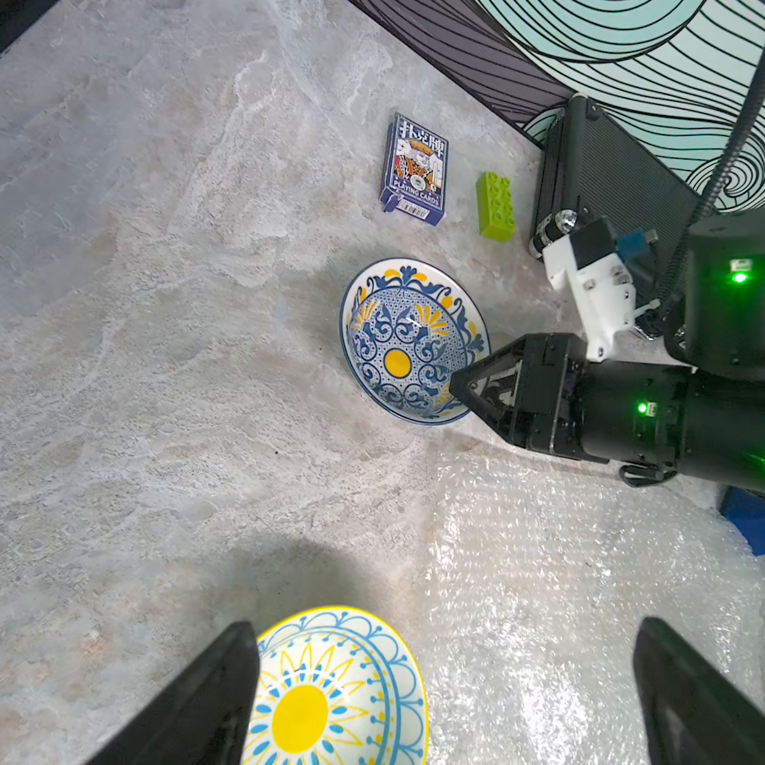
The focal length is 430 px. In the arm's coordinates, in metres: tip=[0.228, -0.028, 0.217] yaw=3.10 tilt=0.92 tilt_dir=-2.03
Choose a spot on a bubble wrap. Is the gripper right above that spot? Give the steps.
Bubble wrap: pixel (562, 553)
Where the gripper would land: (287, 581)
Offset right in the picture ~ 0.227 m
Offset up in the picture ~ 0.014 m
Picture right, in the arm's axes = (cos(yaw), sin(yaw)) = (cos(3.10), sin(3.10)) = (-0.999, 0.042)
Picture up, in the arm's axes = (-sin(yaw), cos(yaw)) = (-0.042, -0.999)
Move = offset right * picture right + offset up * picture up = 0.227 * (-0.999, 0.042) + 0.014 * (-0.042, -0.999) = (-0.227, -0.004) m
Target = tip + move = (0.228, -0.028) + (-0.227, -0.004) = (0.001, -0.032) m
Distance to move = sqrt((-0.227)**2 + (-0.004)**2) = 0.227 m
Lined up (within 0.02 m)? 0.227 >= 0.02, so no
